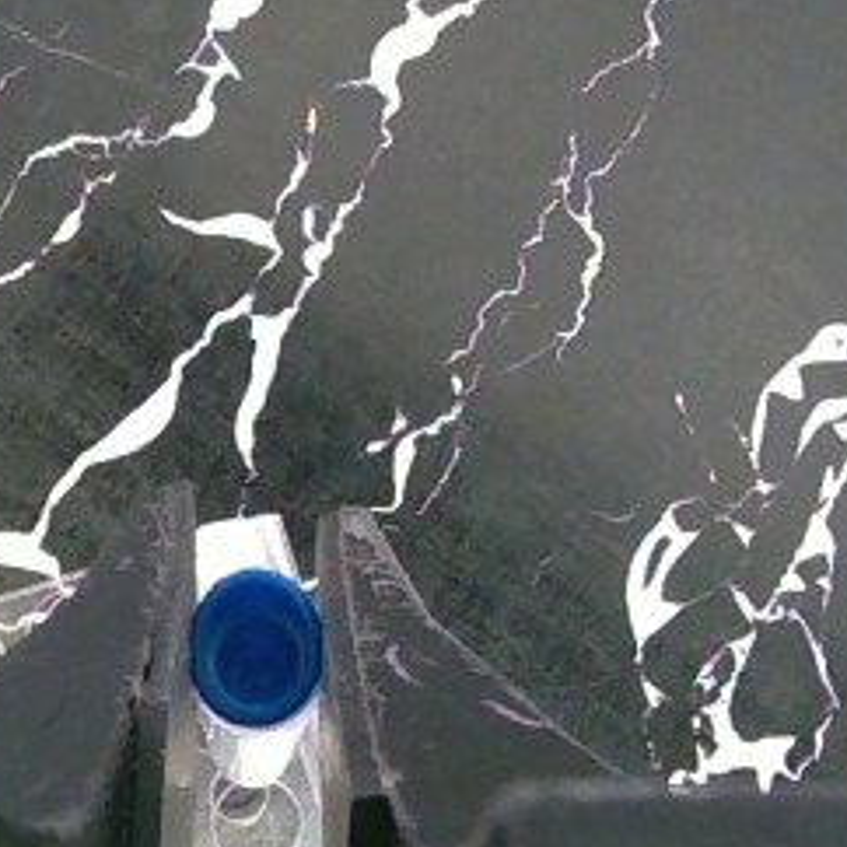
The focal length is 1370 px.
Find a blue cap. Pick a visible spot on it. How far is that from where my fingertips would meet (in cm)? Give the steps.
Where the fingertips would meet: at (270, 543), depth ≈ 14.9 cm
Blue cap: at (257, 631), depth ≈ 12.7 cm
Forward = object depth - fingertip depth = 12.7 - 14.9 = -2.2 cm
Right of the fingertips ≈ -0.1 cm
Down from the fingertips ≈ 0.5 cm
Distance = √(forward² + right² + down²) = √((-2.2)² + (-0.1)² + 0.5²) = 2.3 cm
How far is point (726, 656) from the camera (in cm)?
26.6
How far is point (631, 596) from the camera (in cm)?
26.5
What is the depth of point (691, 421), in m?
0.271
